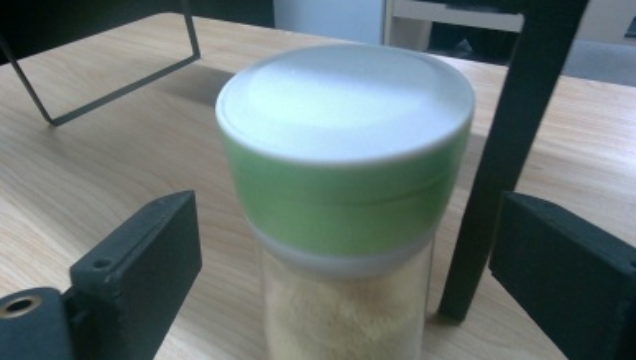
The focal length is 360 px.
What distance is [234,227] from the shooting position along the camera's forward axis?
232 millimetres

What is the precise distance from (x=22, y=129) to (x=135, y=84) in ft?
0.386

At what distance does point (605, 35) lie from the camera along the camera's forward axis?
109.2 centimetres

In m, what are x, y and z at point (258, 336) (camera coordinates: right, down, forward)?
(-0.029, 0.078, 0.175)

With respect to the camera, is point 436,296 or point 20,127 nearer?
point 436,296

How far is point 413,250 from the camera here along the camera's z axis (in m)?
0.083

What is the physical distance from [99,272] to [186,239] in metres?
0.028

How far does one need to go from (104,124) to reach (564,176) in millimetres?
398

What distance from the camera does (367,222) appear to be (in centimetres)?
7.1

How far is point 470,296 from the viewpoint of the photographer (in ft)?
0.524

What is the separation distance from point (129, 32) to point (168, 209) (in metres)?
0.600

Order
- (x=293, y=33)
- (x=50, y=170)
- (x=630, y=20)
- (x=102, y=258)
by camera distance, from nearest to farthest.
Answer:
(x=102, y=258) < (x=50, y=170) < (x=293, y=33) < (x=630, y=20)

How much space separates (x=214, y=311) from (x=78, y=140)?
0.237m

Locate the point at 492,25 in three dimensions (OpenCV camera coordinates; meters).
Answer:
(0.609, -0.540, 1.257)

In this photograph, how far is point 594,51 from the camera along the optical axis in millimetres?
1435

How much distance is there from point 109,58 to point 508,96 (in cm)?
51.9

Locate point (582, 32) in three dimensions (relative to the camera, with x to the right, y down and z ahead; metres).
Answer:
(0.819, -0.458, 1.117)

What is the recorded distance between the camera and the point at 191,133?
32.1 cm

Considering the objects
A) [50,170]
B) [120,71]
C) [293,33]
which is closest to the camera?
[50,170]

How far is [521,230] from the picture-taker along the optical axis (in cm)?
8.6

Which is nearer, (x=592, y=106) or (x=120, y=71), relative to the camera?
(x=592, y=106)

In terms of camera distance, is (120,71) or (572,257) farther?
(120,71)

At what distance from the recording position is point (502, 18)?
123.0 centimetres
